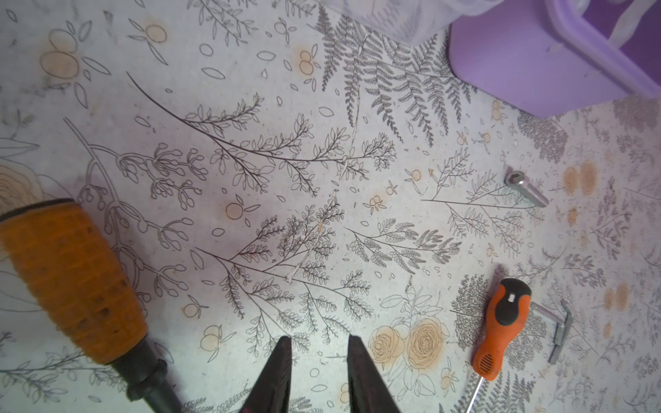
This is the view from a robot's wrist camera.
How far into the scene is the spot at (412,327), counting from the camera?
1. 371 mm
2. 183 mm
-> 2. 183 mm
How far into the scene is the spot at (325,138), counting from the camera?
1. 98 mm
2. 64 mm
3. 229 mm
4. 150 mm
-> 4. 150 mm
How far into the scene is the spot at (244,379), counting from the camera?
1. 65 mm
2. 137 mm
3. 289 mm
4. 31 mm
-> 2. 137 mm
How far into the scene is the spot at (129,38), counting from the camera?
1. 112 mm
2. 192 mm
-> 1. 112 mm
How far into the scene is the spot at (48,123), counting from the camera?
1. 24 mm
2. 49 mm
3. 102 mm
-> 3. 102 mm
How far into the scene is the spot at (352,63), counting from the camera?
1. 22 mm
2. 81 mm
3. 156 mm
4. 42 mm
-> 3. 156 mm
